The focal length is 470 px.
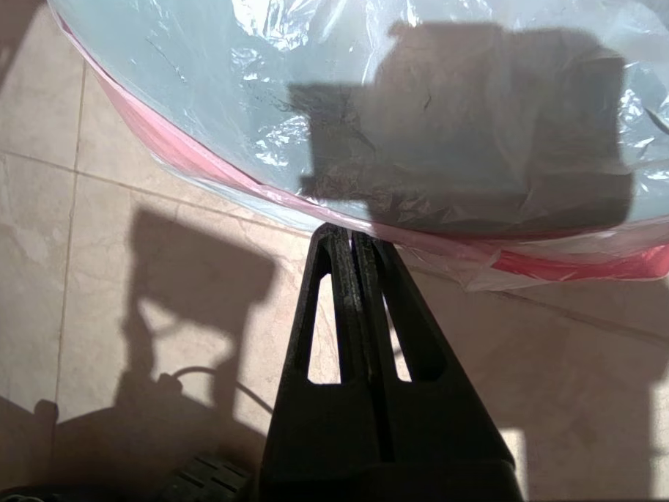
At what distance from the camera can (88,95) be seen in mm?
428

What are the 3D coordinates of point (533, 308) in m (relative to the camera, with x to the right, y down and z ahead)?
(0.150, 0.044, 0.363)

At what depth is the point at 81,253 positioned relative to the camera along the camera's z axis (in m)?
0.460

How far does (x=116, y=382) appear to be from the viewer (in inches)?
18.78

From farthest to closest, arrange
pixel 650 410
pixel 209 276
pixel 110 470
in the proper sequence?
pixel 110 470
pixel 209 276
pixel 650 410

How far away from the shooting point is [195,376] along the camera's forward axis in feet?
1.478

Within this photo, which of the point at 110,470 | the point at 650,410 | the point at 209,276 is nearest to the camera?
the point at 650,410

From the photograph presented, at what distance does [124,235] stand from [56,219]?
82 millimetres

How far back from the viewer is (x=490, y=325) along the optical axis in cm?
37.4

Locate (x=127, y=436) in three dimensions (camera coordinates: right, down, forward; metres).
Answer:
(-0.219, 0.195, 0.485)

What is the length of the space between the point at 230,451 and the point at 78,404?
18.3 cm

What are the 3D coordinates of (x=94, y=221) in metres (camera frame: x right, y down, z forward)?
(-0.235, -0.029, 0.450)

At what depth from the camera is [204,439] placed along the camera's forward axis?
0.460 m

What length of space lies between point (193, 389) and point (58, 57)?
0.338 m

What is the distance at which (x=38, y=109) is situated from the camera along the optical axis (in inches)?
17.48

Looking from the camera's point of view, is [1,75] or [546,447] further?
[1,75]

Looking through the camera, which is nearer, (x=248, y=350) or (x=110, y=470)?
(x=248, y=350)

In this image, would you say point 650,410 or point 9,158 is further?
point 9,158

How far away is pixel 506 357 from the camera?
0.375 meters

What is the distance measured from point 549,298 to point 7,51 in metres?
0.536

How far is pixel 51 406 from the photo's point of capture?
507 millimetres

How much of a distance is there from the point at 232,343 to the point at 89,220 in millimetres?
186

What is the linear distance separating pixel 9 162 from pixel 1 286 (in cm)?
13.7
